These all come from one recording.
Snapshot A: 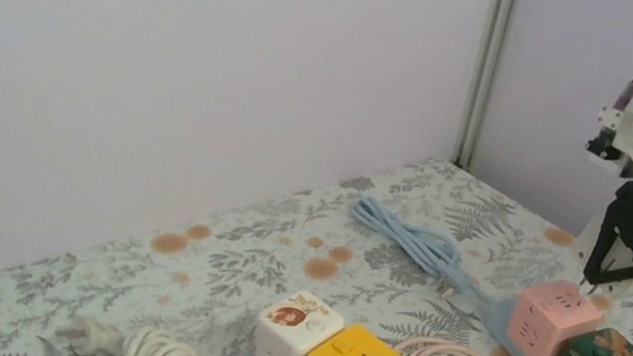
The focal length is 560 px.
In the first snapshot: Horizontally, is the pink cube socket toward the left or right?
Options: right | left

right

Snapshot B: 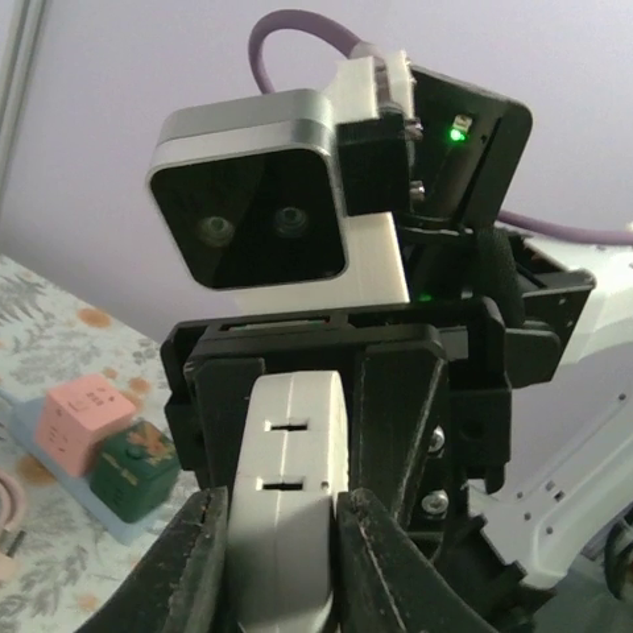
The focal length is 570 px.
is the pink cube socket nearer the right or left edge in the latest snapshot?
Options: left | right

left

